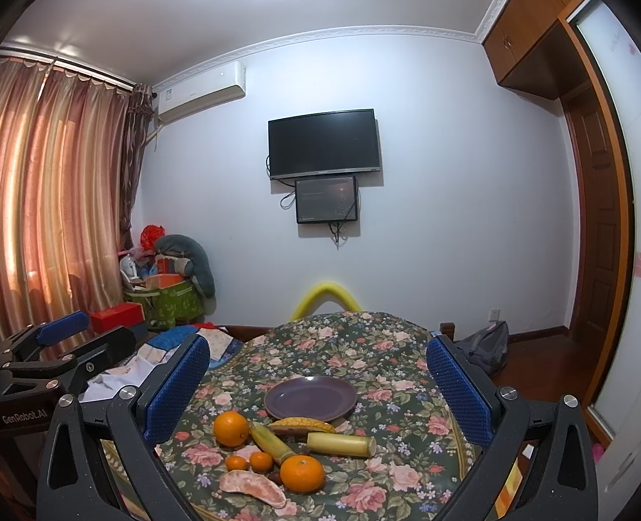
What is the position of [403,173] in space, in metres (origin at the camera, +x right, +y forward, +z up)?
(0.532, 1.545, 0.561)

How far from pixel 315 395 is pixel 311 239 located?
4.182ft

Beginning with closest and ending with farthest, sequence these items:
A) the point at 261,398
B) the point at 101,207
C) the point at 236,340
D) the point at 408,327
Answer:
1. the point at 261,398
2. the point at 408,327
3. the point at 236,340
4. the point at 101,207

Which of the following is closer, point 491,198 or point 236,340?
point 236,340

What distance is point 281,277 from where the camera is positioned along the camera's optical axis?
1.774m

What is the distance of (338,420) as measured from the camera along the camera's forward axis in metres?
0.420

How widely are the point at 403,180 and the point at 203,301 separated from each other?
5.668 feet

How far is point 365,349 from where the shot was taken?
0.747m

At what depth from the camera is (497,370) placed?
1252mm

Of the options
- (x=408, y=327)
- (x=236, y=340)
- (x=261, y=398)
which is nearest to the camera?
(x=261, y=398)

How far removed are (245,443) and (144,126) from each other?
2.526 metres

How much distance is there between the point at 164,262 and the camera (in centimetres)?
162.5

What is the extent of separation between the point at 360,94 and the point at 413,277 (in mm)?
1303

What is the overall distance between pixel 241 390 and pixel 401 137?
1.646 metres

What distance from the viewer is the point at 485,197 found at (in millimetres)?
1464

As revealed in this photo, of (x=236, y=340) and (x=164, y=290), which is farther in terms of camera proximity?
(x=164, y=290)

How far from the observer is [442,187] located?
1510mm

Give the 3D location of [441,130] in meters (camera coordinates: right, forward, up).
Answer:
(0.814, 1.452, 0.877)

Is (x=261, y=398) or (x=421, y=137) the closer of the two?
(x=261, y=398)

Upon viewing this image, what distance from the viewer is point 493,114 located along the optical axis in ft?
4.420

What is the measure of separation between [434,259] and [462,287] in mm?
298

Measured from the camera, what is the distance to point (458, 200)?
4.932 feet

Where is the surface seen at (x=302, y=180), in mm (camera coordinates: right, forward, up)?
(-115, 1593, 511)
